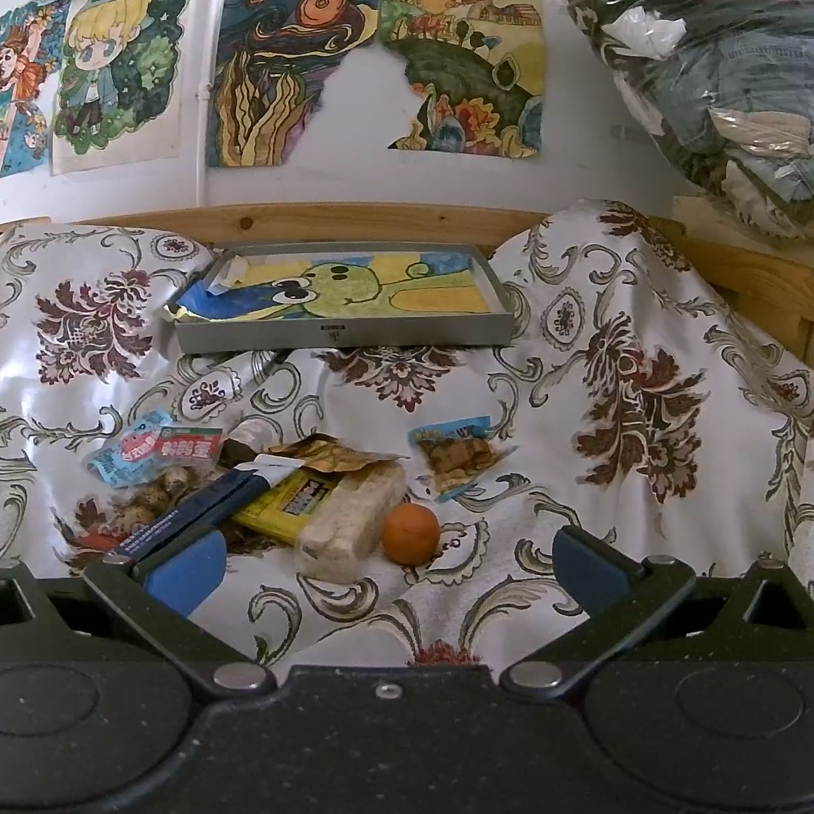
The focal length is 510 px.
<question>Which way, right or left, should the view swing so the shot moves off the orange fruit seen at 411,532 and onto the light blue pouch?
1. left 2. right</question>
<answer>1</answer>
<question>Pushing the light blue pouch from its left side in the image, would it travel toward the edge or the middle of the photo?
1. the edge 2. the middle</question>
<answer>2</answer>
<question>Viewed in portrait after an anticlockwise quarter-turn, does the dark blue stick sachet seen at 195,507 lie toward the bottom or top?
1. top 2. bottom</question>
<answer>2</answer>
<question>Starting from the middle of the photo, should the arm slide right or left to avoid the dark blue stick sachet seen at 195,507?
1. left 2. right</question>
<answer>2</answer>
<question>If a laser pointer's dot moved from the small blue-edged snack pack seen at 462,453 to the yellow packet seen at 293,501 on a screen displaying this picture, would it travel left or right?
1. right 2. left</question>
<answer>2</answer>
